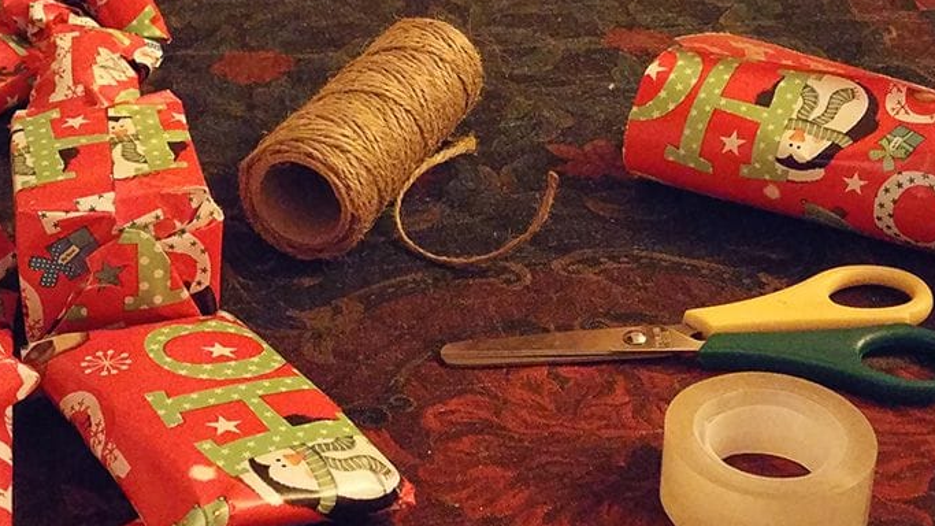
Estimate depth: the scissors with green handle at (775, 340).
Answer:
63.3 cm
Compared with the jute twine at (368, 147), is the small wrapped gift at (211, 430) farther from the camera? Answer yes or no.
Answer:
no
Kindly provide the distance between the jute twine at (368, 147) and the scissors with green handle at (775, 340).
Answer:
16.0 cm
Distance of pixel (897, 204) from the lens?
Answer:
67.6 cm
